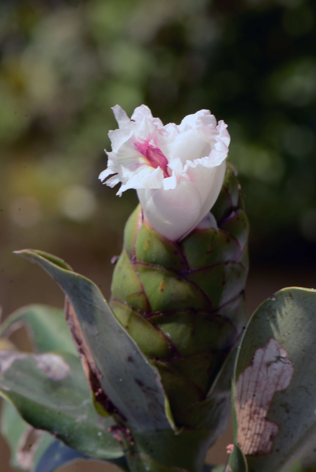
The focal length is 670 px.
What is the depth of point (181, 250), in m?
0.232
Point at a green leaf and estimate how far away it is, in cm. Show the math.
Pixel: (112, 351)
Edge pixels: (34, 251), (162, 428)
Size in pixels = √((162 - 34)² + (428 - 251)²) = 218 px
Real size ≈ 7.9 cm
Distance = focal length · real size / size in pixels = 670 · 7.9 / 218 = 24.3 cm
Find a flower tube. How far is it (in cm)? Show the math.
Pixel: (169, 167)
Edge pixels: (117, 105), (212, 221)
Size in pixels = √((212 - 117)² + (221 - 105)²) = 150 px
Real size ≈ 5.1 cm
Distance = focal length · real size / size in pixels = 670 · 5.1 / 150 = 22.8 cm
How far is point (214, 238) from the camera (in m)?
0.232
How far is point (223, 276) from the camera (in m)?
0.235
